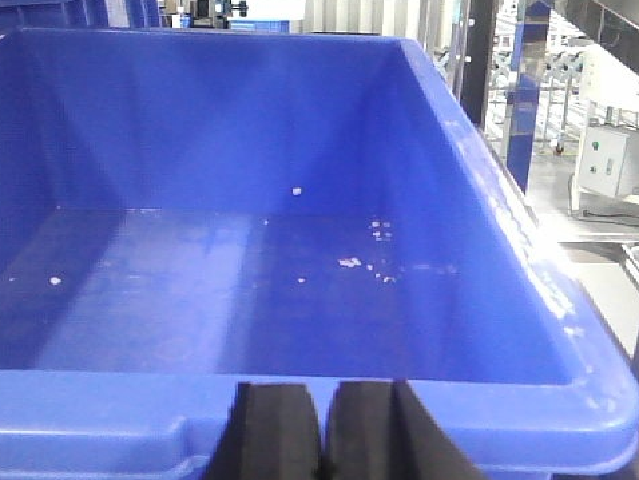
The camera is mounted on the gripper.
depth of pixel (328, 56) (inches)	23
nearer item, pixel (227, 381) vs pixel (178, 309)	pixel (227, 381)
sensor-to-pixel (555, 346) distance (inches)	8
est. distance pixel (227, 381) to pixel (178, 309) (inches)	13
line length pixel (328, 56) to pixel (555, 346) (inches)	17
pixel (190, 264) z distance from camera (inches)	22
pixel (411, 397) vs pixel (413, 270) farther	pixel (413, 270)
